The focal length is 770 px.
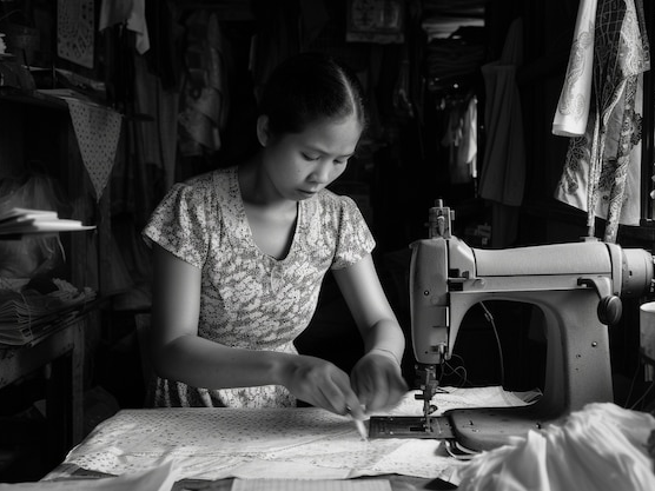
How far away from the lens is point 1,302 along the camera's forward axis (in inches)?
86.5

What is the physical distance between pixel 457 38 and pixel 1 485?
15.3ft

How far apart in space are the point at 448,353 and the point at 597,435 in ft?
2.04

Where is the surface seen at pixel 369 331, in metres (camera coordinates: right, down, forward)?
(0.10, 0.21, 1.86)

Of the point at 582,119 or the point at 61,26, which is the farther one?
the point at 61,26

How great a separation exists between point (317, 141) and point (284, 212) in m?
0.31

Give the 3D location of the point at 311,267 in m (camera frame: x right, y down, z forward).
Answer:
(-0.04, 0.06, 1.90)

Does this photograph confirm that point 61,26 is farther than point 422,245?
Yes

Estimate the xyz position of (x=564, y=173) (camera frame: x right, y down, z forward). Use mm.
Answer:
(692, -209, 2247)

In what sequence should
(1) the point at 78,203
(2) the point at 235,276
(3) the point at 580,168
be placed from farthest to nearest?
(1) the point at 78,203 > (3) the point at 580,168 > (2) the point at 235,276

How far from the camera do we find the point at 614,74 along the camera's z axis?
199 cm

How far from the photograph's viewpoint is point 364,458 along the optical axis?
134 centimetres

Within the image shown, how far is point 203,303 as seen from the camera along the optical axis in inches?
72.0

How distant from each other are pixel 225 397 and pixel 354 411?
0.60 metres

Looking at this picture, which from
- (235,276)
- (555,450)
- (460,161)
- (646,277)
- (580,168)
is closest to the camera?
(555,450)

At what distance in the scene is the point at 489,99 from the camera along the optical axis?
3.90m

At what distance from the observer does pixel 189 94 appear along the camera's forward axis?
4887 millimetres

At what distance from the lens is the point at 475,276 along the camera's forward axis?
147 centimetres

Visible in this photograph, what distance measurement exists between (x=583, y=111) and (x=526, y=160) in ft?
5.34

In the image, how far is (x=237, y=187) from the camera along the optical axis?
1.86 metres

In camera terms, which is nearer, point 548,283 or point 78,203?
point 548,283

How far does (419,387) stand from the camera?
158 cm

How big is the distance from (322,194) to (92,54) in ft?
7.61
